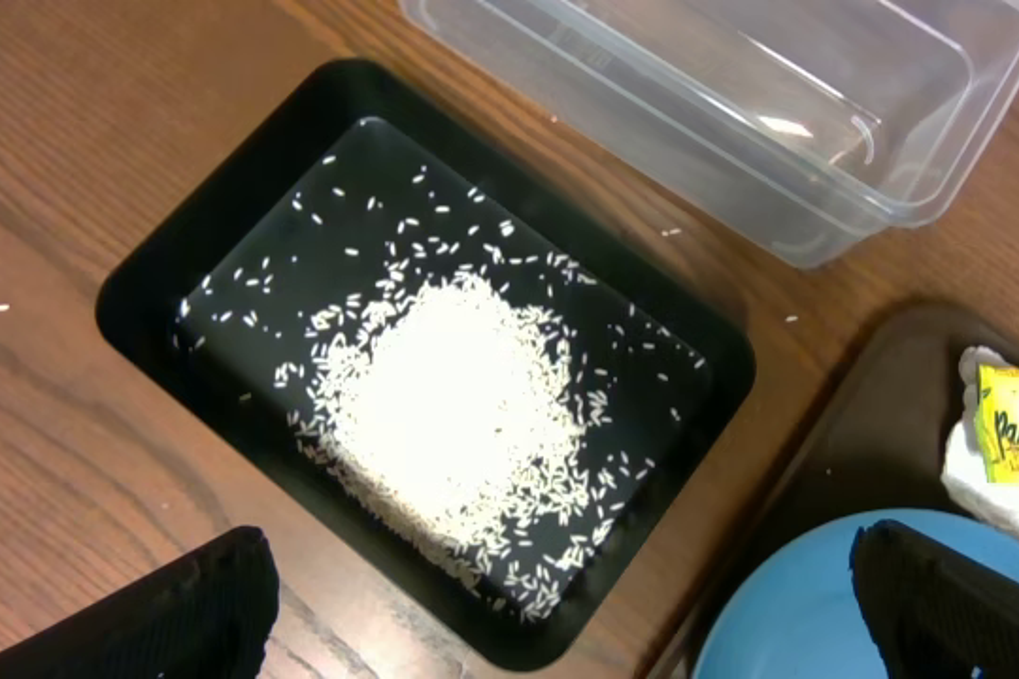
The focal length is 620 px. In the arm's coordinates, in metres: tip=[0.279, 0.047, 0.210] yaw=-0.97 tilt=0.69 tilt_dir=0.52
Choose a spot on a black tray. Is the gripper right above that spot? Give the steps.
Black tray: pixel (353, 115)
Going straight down, the gripper lands at: (528, 509)
Error right in the picture: about -0.102 m
Error up in the picture: about 0.212 m
Picture right, in the arm's axes = (cos(yaw), sin(yaw)) = (cos(-0.97), sin(-0.97)) = (0.565, -0.825)
Picture up, in the arm's axes = (-sin(yaw), cos(yaw)) = (0.825, 0.565)
Move = error right * picture right + error up * picture up = -0.102 * (0.565, -0.825) + 0.212 * (0.825, 0.565) = (0.117, 0.204) m
Goal = tip + move = (0.279, 0.047) + (0.117, 0.204) = (0.396, 0.251) m
Length of the move = sqrt(0.117^2 + 0.204^2) = 0.235 m
Lined up (within 0.02 m)? 0.235 >= 0.02, so no
